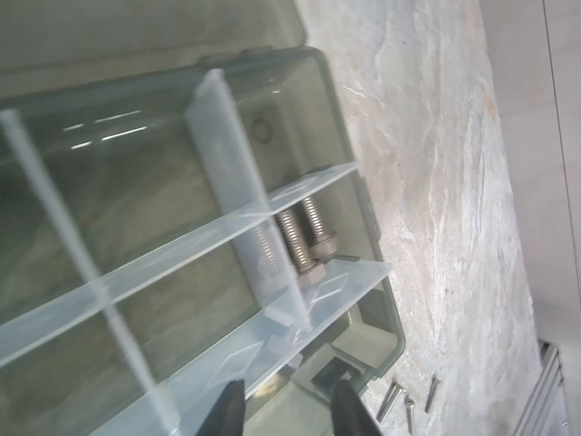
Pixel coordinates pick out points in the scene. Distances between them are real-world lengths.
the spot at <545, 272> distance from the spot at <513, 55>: 32cm
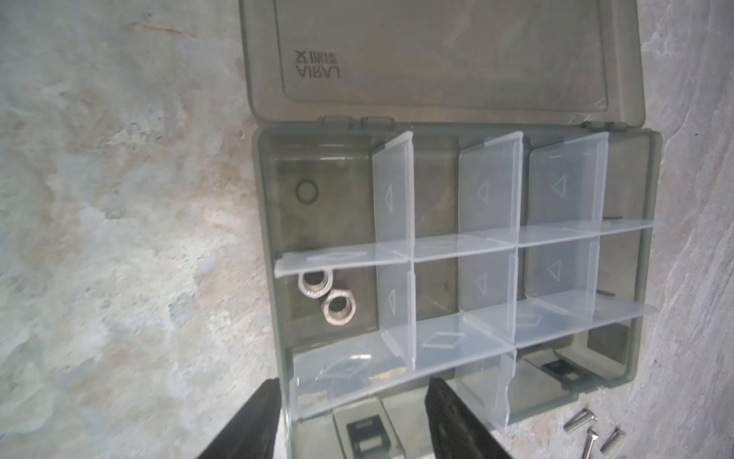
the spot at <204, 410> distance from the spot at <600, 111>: 40cm
